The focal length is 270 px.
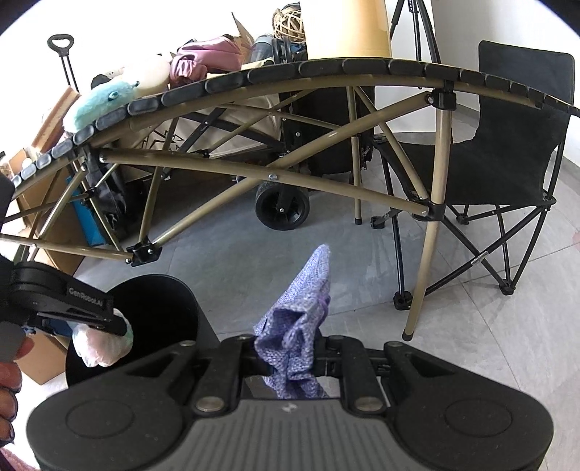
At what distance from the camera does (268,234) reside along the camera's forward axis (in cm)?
84.7

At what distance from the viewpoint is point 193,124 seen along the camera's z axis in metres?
0.665

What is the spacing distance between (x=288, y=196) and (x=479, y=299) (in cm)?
58.7

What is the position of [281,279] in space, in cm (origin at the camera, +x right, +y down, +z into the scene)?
(-2.7, 4.7, 69.3)

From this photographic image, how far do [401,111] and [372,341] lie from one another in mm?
435

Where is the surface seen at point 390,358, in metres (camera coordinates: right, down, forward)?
(0.032, 0.032, 0.079)

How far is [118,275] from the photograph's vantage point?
2.671 feet

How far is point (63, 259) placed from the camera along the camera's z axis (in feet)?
2.679

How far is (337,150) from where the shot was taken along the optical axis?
0.845 m

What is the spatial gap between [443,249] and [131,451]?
80.7 centimetres

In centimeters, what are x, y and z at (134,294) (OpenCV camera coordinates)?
(-23.8, 4.9, 35.8)

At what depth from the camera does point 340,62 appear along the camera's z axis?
0.442ft

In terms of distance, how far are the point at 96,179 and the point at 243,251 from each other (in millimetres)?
558

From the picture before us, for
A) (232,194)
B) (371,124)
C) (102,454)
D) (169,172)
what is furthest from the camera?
(169,172)

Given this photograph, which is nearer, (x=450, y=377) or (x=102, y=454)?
(x=102, y=454)

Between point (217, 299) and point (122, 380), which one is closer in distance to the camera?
point (122, 380)

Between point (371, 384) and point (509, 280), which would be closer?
point (371, 384)

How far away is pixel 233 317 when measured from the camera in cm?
62.5

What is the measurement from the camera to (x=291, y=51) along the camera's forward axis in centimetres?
52.4

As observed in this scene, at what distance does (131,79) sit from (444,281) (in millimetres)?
644

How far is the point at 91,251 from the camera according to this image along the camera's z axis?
311 millimetres

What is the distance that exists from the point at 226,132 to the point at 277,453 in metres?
0.778

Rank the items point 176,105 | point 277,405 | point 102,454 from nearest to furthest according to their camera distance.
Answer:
point 102,454 < point 277,405 < point 176,105
